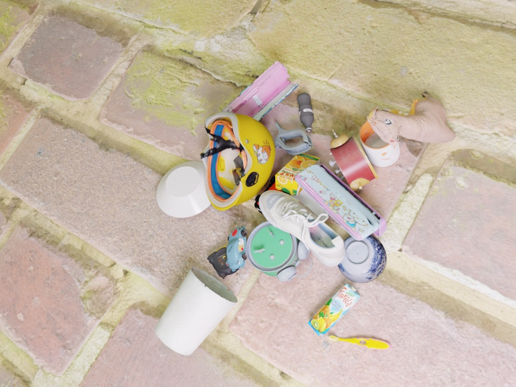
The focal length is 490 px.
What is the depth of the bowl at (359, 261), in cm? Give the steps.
Edges: (338, 264), (386, 264)
Real size parallel to the image plane: about 10.5 cm
Size in the image = 386 - 338 = 48 px
Depth = focal length * real size / size in the image = 490 * 10.5 / 48 = 107.2 cm
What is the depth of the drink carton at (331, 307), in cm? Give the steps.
Edges: (355, 288), (314, 331)
Real size parallel to the image plane: about 12.9 cm
Size in the image = sqrt((355 - 314)^2 + (331 - 288)^2) = 59 px
Depth = focal length * real size / size in the image = 490 * 12.9 / 59 = 107.1 cm
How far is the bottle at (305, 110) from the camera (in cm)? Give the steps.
Edges: (302, 92), (309, 132)
Real size parallel to the image plane: about 10.5 cm
Size in the image = sqrt((309 - 302)^2 + (132 - 92)^2) = 41 px
Depth = focal length * real size / size in the image = 490 * 10.5 / 41 = 125.5 cm
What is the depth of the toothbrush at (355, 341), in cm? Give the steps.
Edges: (327, 338), (390, 345)
Real size parallel to the image plane: about 13.2 cm
Size in the image = sqrt((390 - 327)^2 + (345 - 338)^2) = 63 px
Depth = focal length * real size / size in the image = 490 * 13.2 / 63 = 102.7 cm
